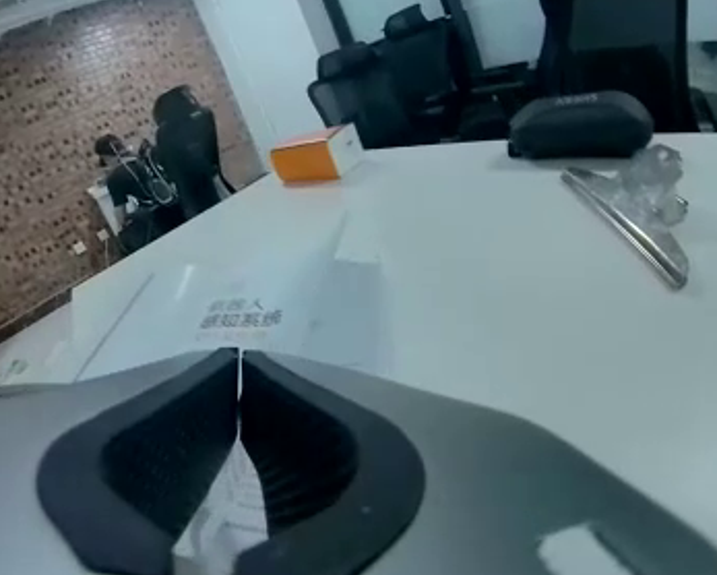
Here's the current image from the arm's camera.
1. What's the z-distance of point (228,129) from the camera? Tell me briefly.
The distance from the camera to point (228,129) is 264 cm.
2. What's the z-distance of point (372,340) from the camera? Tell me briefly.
The distance from the camera to point (372,340) is 22 cm.
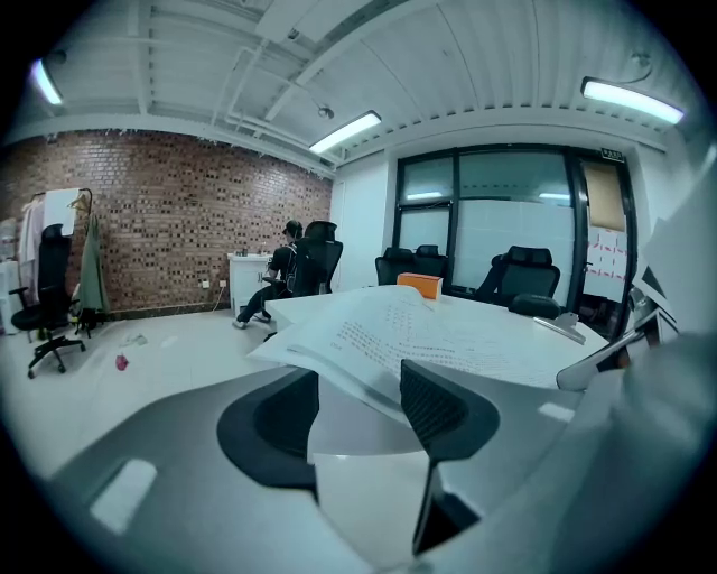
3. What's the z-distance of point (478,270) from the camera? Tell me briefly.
The distance from the camera to point (478,270) is 190 cm.
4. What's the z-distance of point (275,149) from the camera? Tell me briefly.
The distance from the camera to point (275,149) is 205 cm.
